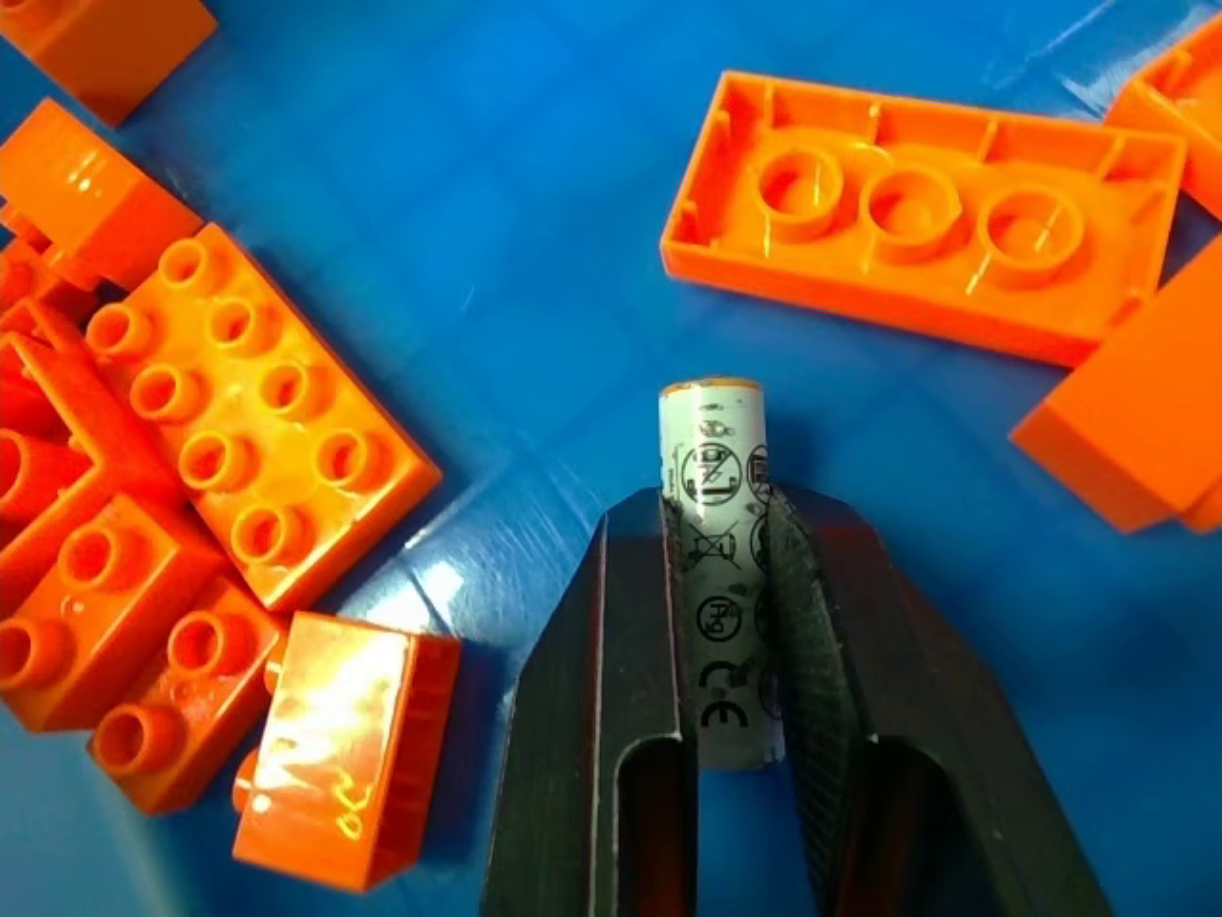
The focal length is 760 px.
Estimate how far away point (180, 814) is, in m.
0.108
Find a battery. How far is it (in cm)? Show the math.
Pixel: (713, 438)
Edge pixels: (709, 379), (730, 768)
Span in the image = √((730 − 709)² + (768 − 379)²) = 390 px
Physical span ≈ 4.7 cm
Depth = focal length × physical span ÷ span in the image = 760 × 4.7 ÷ 390 = 9.2 cm
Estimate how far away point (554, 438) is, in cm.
11.4
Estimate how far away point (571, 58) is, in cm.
13.5
